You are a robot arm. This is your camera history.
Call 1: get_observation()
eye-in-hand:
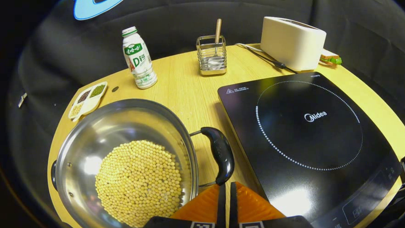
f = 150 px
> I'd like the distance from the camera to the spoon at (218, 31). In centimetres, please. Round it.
37
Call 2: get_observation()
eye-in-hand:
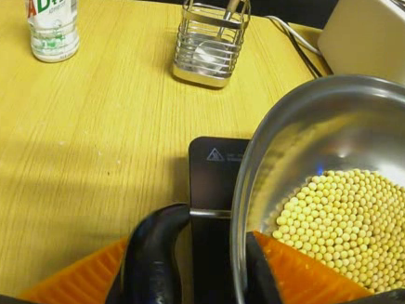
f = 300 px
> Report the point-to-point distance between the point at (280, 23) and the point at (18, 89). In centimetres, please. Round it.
46
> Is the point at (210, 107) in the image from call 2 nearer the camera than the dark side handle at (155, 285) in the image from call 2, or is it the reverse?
dark side handle at (155, 285) in the image from call 2
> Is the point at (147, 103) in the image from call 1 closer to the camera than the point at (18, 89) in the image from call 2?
Yes.
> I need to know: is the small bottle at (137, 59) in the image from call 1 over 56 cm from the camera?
No.
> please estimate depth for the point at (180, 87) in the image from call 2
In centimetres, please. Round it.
35
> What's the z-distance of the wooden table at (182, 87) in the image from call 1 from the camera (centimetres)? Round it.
38
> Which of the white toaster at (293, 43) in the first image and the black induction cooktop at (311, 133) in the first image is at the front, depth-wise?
black induction cooktop
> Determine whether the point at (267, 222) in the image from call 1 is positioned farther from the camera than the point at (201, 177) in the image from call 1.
No.
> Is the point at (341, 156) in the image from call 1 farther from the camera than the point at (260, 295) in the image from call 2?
Yes.
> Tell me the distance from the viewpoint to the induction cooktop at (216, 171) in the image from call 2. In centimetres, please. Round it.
22
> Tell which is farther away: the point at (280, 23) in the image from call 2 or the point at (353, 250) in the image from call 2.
point at (280, 23) in the image from call 2
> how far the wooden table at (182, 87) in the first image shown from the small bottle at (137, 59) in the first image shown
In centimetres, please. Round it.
15
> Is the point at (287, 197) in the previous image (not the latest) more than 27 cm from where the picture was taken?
No.
